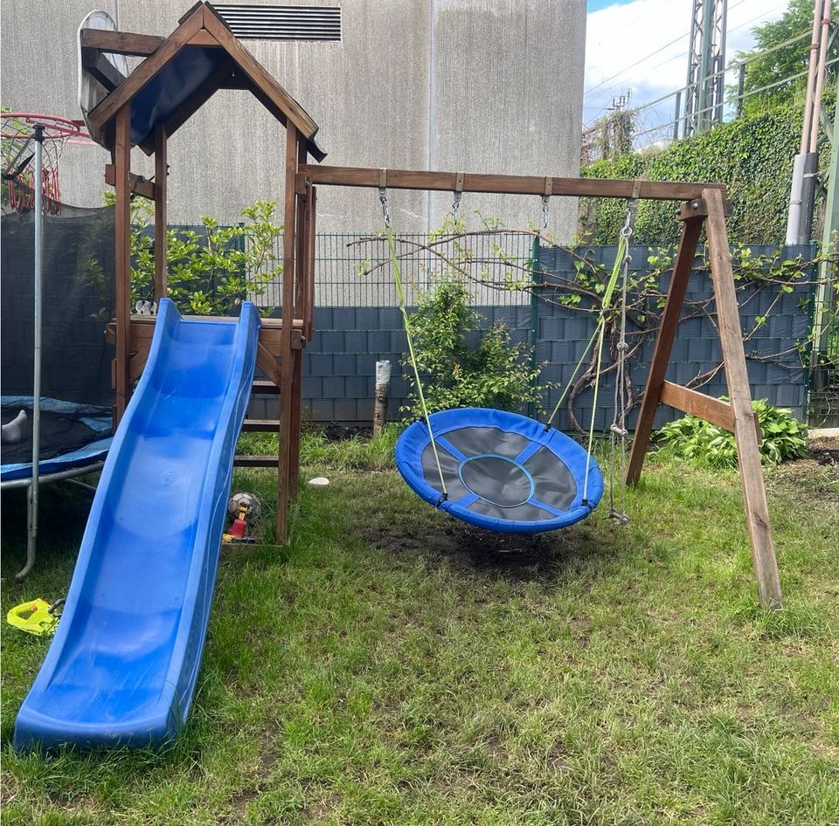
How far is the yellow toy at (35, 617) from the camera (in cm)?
277.9
